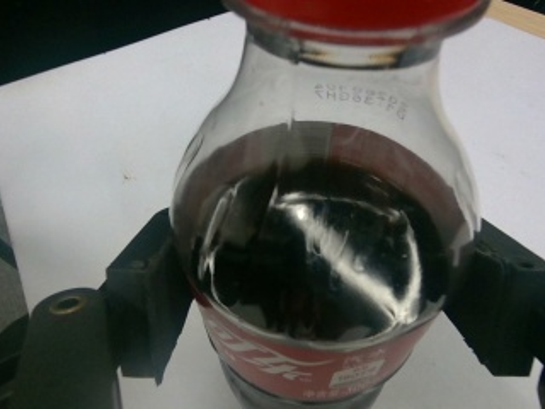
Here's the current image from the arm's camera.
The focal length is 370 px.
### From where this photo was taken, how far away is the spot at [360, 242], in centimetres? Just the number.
6.6

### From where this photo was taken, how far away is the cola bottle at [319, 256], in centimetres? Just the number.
6.6

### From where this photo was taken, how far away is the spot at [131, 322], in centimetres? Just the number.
7.3

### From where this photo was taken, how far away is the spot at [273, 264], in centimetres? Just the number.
6.7

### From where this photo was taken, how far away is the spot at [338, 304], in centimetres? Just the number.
6.6

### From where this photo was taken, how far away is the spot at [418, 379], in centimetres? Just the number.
17.5

